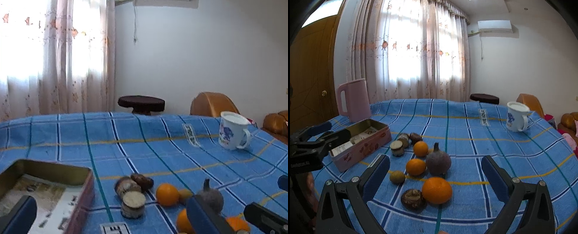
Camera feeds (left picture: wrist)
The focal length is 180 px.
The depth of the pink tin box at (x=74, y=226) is 165 mm.
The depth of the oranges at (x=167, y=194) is 255 mm.
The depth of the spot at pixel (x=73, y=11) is 1517 mm.
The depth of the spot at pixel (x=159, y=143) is 502 mm.
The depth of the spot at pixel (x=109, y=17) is 2287 mm.
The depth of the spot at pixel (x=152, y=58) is 2600 mm.
